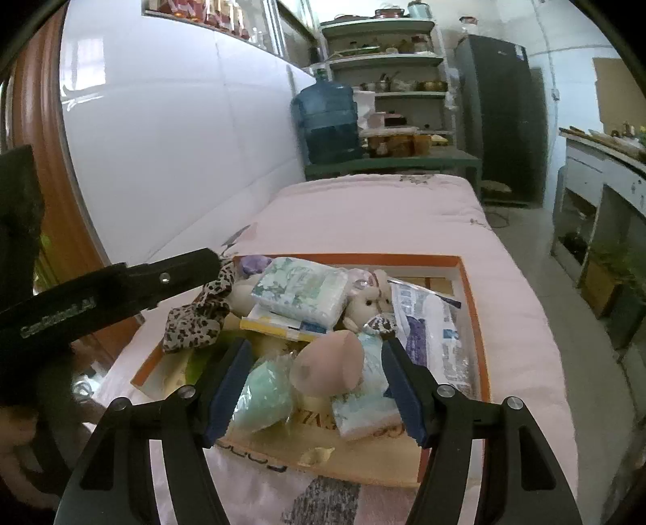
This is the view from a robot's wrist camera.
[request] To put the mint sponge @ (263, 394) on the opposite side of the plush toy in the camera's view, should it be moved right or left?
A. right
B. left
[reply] A
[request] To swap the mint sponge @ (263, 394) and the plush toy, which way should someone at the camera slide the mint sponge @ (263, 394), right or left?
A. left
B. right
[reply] B
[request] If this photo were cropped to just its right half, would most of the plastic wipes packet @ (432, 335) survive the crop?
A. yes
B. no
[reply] A
